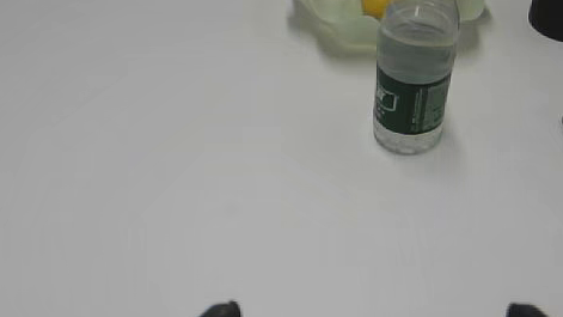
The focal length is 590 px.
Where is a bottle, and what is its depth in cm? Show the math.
Location: (420, 23)
Endpoints: (379, 34), (455, 46)
Apparent span = sqrt((455 - 379)^2 + (46 - 34)^2) = 77 px
Physical span ≈ 5.4 cm
Depth = focal length * physical span / apparent span = 590 * 5.4 / 77 = 41.4 cm
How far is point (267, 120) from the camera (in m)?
0.515
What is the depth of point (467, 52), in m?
0.587
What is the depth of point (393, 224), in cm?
44.4
